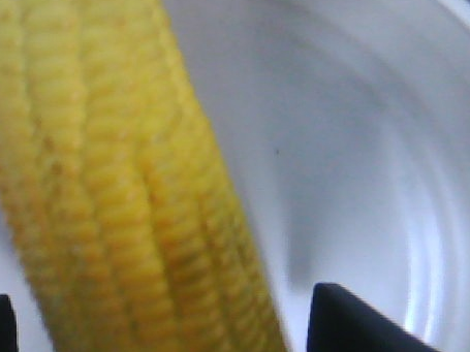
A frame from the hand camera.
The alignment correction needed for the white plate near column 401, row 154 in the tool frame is 5.8 centimeters to the right and 3.5 centimeters up.
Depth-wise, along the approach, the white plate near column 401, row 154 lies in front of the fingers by 1.8 centimeters.
